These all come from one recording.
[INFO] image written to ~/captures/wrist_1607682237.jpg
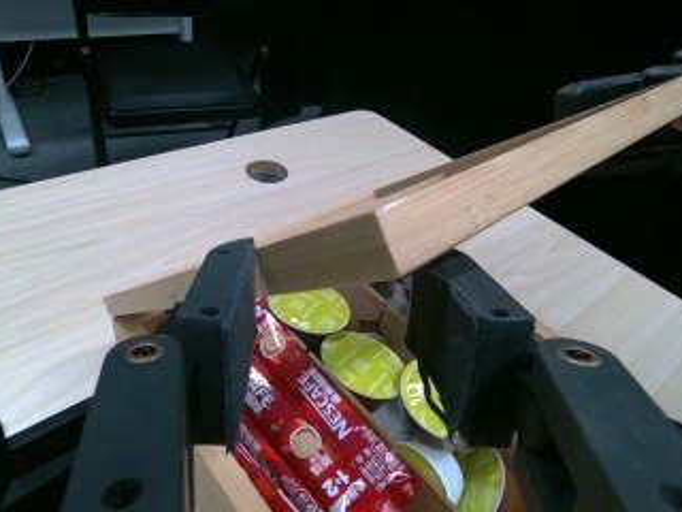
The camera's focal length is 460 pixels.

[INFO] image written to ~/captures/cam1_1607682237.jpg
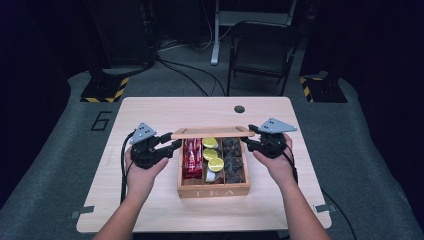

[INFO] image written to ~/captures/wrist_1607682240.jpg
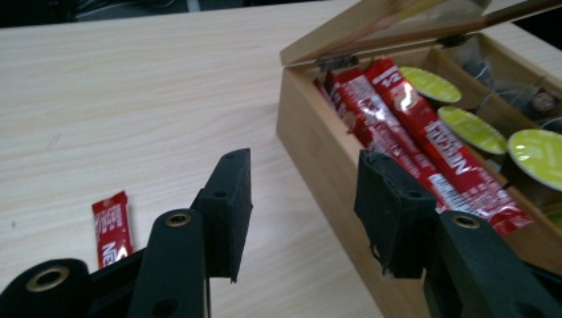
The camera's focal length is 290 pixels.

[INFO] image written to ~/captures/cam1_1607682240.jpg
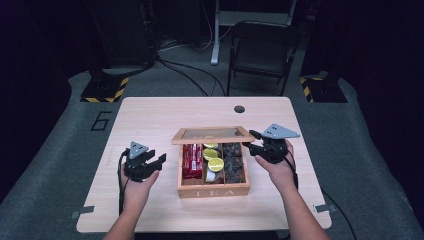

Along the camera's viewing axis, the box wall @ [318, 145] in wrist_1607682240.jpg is 207 mm out.
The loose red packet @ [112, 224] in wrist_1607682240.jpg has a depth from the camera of 201 mm.
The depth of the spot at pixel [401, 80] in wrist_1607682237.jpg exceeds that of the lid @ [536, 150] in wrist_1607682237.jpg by 1303 mm.
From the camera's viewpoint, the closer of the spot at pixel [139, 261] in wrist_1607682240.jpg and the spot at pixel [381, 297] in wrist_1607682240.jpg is the spot at pixel [139, 261] in wrist_1607682240.jpg.
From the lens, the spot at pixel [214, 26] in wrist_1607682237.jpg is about 1815 mm away.
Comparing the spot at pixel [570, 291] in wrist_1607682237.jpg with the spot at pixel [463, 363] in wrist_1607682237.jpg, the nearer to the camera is the spot at pixel [463, 363] in wrist_1607682237.jpg.
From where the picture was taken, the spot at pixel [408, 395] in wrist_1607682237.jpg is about 253 mm away.
